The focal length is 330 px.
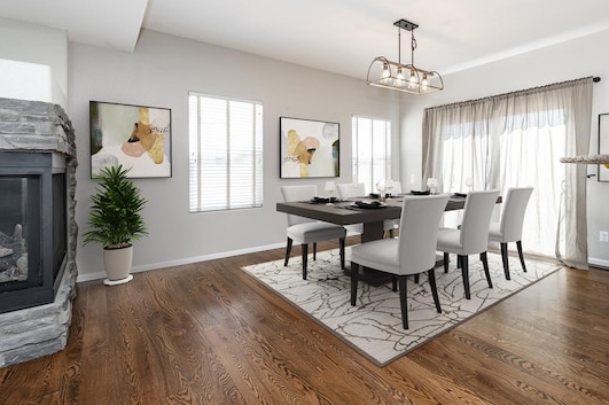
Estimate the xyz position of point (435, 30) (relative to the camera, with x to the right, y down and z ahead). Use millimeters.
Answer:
(1485, -1950, 3601)

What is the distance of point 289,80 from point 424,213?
10.7ft

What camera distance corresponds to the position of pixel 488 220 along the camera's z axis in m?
2.85

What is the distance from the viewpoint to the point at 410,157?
5955 millimetres

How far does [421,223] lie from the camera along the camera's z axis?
2.31 meters

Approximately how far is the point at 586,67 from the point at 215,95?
445 centimetres

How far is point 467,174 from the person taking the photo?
486 centimetres

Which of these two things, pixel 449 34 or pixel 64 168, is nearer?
pixel 64 168

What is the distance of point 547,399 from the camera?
5.10 ft

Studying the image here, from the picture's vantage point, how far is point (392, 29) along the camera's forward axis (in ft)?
11.7

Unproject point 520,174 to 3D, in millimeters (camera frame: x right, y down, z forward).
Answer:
(2898, -372, 4240)

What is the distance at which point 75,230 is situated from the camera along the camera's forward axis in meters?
3.38

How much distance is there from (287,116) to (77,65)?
242 cm

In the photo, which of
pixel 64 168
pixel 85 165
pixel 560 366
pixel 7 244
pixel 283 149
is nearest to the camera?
pixel 560 366

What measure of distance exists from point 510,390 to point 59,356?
258 cm

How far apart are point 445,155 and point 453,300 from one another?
121 inches

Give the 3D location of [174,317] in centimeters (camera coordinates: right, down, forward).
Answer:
(-98, 87, 264)

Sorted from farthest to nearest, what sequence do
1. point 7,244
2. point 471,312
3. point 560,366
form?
point 471,312, point 7,244, point 560,366

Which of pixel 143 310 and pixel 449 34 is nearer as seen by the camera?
pixel 143 310

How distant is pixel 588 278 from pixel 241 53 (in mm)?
4787

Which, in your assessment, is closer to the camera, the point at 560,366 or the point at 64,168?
the point at 560,366

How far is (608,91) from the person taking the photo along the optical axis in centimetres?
344

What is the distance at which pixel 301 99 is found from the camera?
16.1 feet
